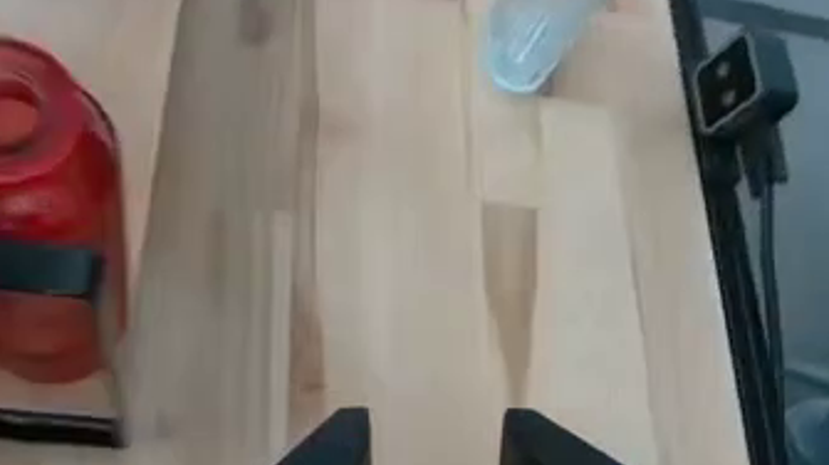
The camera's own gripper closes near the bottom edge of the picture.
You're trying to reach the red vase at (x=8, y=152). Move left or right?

Left.

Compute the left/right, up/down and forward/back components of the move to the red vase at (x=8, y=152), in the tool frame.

0.090 m left, then 0.028 m up, then 0.077 m forward.

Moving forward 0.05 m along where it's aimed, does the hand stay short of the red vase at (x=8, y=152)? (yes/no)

Yes.

